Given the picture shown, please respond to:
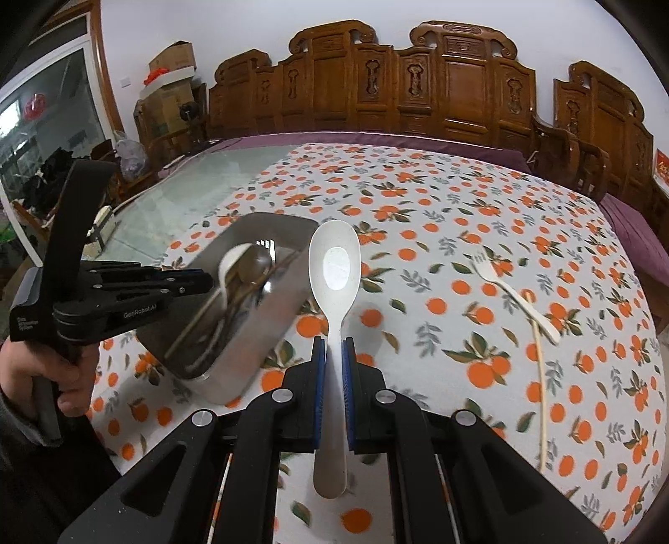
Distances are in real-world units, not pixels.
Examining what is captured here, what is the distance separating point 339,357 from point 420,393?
0.110 metres

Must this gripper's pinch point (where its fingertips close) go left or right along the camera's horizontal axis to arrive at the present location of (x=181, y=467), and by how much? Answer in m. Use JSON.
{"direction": "left", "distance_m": 0.039}

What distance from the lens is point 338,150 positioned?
60.8 cm

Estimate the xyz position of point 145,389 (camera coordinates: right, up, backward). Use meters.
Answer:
(-0.202, -0.115, -0.206)

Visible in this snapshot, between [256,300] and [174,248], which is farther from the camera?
[174,248]

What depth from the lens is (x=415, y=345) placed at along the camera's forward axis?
0.713 ft

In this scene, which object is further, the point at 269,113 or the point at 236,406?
the point at 269,113

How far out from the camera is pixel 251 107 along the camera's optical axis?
136.0cm

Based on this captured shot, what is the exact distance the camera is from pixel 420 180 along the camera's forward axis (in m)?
0.439

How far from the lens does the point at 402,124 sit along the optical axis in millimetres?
1050

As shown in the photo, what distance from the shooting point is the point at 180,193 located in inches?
23.49

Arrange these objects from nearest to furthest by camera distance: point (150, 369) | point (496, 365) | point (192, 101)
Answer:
point (496, 365)
point (150, 369)
point (192, 101)

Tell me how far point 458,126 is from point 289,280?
1.179 meters

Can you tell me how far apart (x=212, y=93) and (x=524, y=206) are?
6.874 ft

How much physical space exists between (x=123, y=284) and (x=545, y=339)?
1.204ft

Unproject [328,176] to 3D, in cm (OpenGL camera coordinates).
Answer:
(-0.9, 21.2, -48.9)

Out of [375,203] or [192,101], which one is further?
[192,101]

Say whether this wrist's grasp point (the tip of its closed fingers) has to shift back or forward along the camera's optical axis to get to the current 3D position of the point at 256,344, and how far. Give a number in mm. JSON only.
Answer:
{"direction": "forward", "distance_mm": 77}

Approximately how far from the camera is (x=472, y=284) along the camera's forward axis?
0.255 meters

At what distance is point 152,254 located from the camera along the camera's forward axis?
1.303 feet

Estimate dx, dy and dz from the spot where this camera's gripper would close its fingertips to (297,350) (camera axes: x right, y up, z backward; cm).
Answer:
(-3.4, -2.6, -9.9)

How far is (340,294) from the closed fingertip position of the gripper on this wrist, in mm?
34

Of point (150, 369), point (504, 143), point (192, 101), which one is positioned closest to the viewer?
point (150, 369)

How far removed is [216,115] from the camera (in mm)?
1501

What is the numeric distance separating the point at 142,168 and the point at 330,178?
1728mm

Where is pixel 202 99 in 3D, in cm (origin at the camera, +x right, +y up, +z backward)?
(-104.9, 146.6, -148.2)

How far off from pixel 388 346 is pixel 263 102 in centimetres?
169.6
